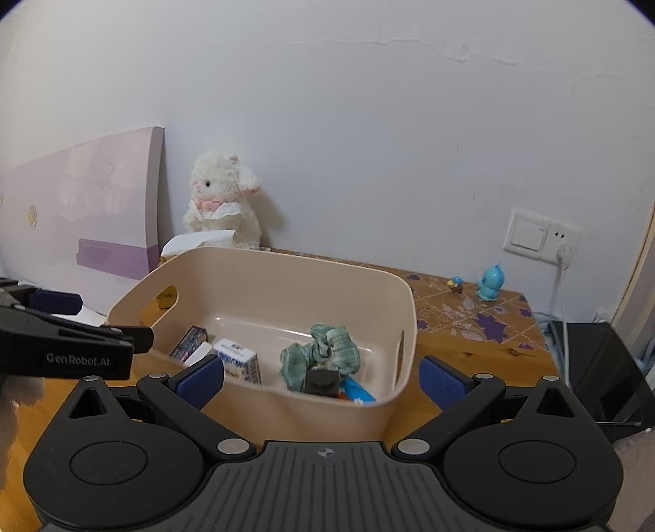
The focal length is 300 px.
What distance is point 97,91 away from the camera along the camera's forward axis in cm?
56.0

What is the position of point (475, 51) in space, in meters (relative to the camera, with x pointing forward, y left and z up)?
(0.372, -0.267, 0.419)

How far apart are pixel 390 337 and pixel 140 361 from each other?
0.28 m

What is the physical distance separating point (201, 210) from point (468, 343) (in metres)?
0.52

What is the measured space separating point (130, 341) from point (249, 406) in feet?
0.34

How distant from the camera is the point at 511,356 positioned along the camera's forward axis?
40.2 centimetres

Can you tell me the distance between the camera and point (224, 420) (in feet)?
0.79

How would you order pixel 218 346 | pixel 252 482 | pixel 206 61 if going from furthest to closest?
pixel 206 61
pixel 218 346
pixel 252 482

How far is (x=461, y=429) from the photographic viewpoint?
0.06 m

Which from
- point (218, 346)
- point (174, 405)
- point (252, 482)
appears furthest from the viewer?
point (218, 346)

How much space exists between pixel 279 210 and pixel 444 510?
63.5cm

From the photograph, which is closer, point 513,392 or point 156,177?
point 513,392

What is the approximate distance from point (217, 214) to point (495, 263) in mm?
550

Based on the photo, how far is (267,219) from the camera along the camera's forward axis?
0.65 m

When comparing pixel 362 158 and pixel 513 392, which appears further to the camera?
pixel 362 158

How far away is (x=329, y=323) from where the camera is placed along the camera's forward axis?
15.92 inches

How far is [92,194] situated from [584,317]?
132.7 cm

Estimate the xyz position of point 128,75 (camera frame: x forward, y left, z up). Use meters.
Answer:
(0.527, 0.511, 0.551)

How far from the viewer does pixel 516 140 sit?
433mm

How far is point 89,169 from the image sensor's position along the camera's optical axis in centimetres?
62.6

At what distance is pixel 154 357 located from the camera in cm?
21.8

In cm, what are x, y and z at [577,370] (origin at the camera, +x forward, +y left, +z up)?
(40.7, -46.3, -15.2)

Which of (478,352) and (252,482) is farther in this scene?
(478,352)
